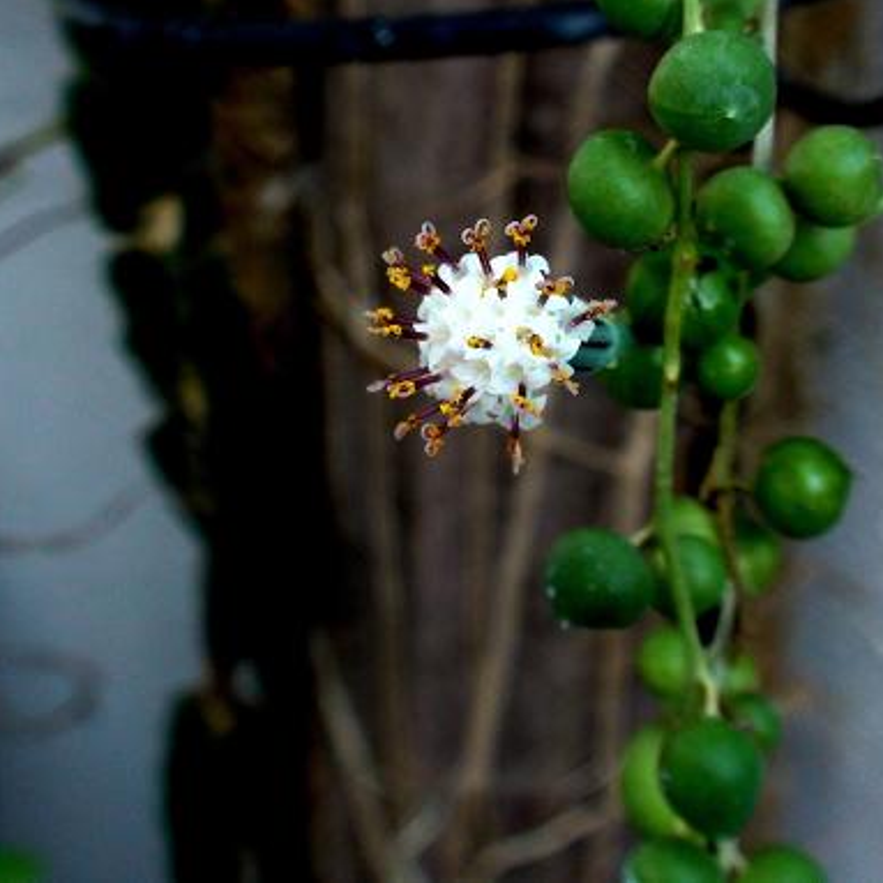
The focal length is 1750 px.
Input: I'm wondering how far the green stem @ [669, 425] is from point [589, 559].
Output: 1 cm.
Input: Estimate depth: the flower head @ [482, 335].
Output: 10 cm.
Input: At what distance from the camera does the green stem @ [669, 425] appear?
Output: 10 cm.
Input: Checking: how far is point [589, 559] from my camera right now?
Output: 10 cm.
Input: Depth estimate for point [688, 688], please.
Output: 11 cm.
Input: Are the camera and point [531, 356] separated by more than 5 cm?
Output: Yes.
